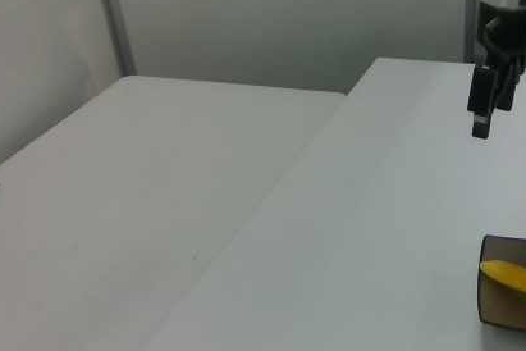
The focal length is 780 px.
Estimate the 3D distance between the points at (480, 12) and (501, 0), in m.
0.046
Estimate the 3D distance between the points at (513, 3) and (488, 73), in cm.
8.6
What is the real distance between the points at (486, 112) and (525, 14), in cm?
12.4
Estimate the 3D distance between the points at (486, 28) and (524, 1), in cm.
5.9
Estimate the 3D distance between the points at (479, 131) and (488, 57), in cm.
9.6
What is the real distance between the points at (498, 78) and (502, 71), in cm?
1.0
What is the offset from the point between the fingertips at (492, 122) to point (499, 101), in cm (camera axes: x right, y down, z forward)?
1.6, -3.4, 2.6
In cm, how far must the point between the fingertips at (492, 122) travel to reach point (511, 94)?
5.1
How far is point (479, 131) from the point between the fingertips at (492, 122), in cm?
5.5
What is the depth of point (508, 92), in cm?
108.4
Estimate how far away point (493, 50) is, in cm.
97.5
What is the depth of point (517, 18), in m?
0.944
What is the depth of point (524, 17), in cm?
94.8
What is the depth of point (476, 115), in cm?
101.5
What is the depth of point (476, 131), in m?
1.027
